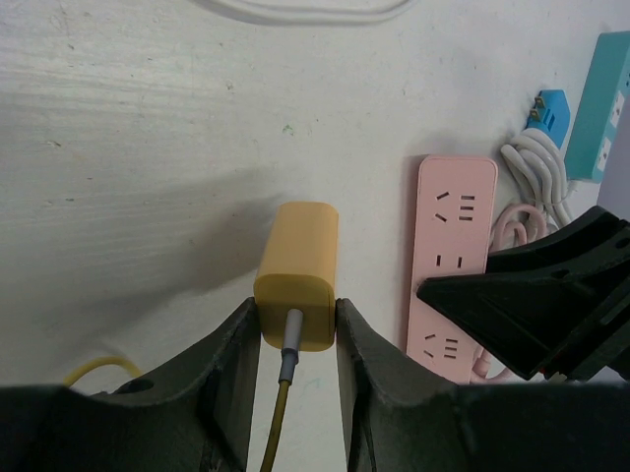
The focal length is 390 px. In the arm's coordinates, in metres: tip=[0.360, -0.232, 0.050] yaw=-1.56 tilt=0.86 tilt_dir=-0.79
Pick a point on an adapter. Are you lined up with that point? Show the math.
Adapter: pixel (298, 265)
Where the gripper would land if lowered vertically: (300, 302)
Gap right in the picture ≈ -0.011 m
Gap up in the picture ≈ 0.021 m
Picture right, in the arm's axes = (cos(yaw), sin(yaw)) = (cos(-1.56), sin(-1.56)) = (0.011, -1.000)
Picture up, in the arm's axes = (-sin(yaw), cos(yaw)) = (1.000, 0.011)
Move = gap right * picture right + gap up * picture up = -0.011 * (0.011, -1.000) + 0.021 * (1.000, 0.011) = (0.021, 0.011) m
Target = tip + move = (0.360, -0.232) + (0.021, 0.011) = (0.381, -0.221) m
Distance to move = sqrt(0.021^2 + 0.011^2) = 0.024 m
Lined up (within 0.02 m)? 0.024 >= 0.02, so no
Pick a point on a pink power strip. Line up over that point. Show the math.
Pink power strip: pixel (456, 184)
Where the gripper would land if lowered vertically: (300, 302)
Gap right in the picture ≈ 0.130 m
Gap up in the picture ≈ 0.033 m
Picture right, in the arm's axes = (cos(yaw), sin(yaw)) = (cos(-1.56), sin(-1.56)) = (0.011, -1.000)
Picture up, in the arm's axes = (-sin(yaw), cos(yaw)) = (1.000, 0.011)
Move = gap right * picture right + gap up * picture up = 0.130 * (0.011, -1.000) + 0.033 * (1.000, 0.011) = (0.034, -0.130) m
Target = tip + move = (0.360, -0.232) + (0.034, -0.130) = (0.394, -0.362) m
Distance to move = sqrt(0.034^2 + (-0.130)^2) = 0.134 m
Lined up already (within 0.02 m)? 0.134 >= 0.02, so no
